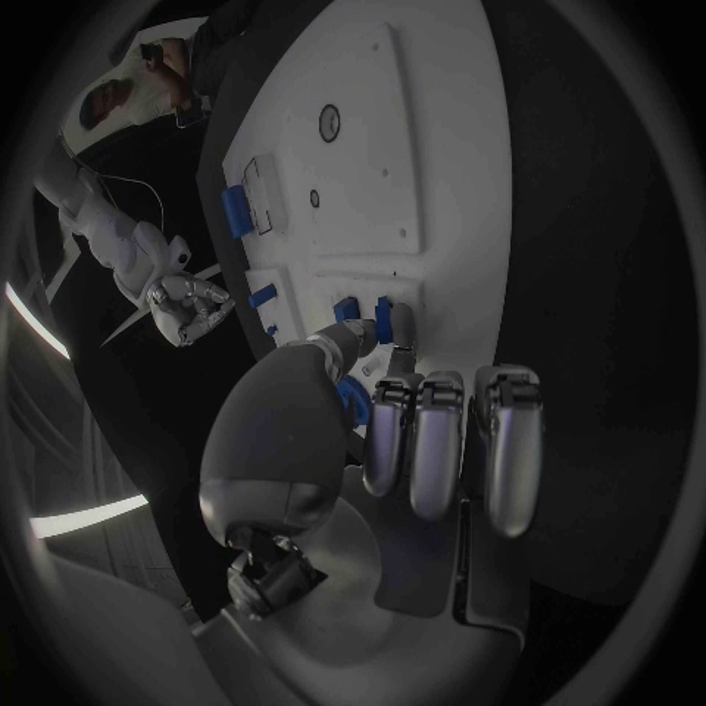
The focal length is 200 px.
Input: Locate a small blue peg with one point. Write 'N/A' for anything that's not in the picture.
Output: (383, 315)
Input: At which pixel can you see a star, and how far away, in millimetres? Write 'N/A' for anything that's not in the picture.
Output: N/A
